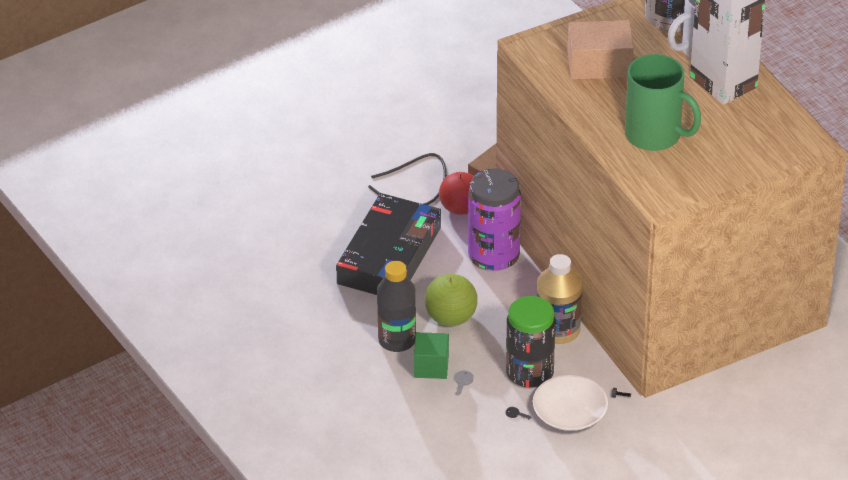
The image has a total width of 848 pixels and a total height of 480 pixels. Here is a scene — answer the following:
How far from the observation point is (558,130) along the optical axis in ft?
13.798

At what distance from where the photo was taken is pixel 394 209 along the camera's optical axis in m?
4.483

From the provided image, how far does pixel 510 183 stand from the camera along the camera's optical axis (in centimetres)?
436.8

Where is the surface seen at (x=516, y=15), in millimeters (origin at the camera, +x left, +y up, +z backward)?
(-151, 368, -4882)

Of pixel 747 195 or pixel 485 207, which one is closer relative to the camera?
pixel 747 195

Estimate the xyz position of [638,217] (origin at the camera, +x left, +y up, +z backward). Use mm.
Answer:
(-292, 31, -4054)

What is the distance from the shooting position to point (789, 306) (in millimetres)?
4280

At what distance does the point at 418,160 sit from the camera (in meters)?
4.625

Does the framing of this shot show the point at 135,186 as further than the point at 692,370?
Yes

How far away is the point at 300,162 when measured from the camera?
4624 millimetres

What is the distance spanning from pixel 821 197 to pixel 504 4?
918 millimetres

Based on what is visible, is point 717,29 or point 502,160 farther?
point 502,160

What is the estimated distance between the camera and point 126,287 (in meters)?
4.425

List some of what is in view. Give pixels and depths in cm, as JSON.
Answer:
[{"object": "mug", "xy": [657, 103], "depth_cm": 407.1}, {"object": "jar", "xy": [494, 219], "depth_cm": 436.5}]

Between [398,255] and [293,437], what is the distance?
36.1 centimetres

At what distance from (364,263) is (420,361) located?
0.213 m

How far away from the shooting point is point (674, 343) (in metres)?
4.204

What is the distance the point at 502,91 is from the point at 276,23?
0.649 m
